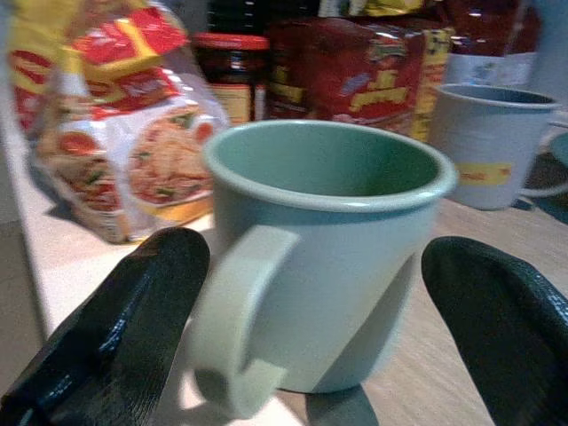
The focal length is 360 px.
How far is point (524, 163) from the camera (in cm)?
25.9
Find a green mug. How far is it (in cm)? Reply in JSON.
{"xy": [324, 203], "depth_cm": 9.3}
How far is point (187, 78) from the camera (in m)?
0.238
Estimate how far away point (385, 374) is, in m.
0.148
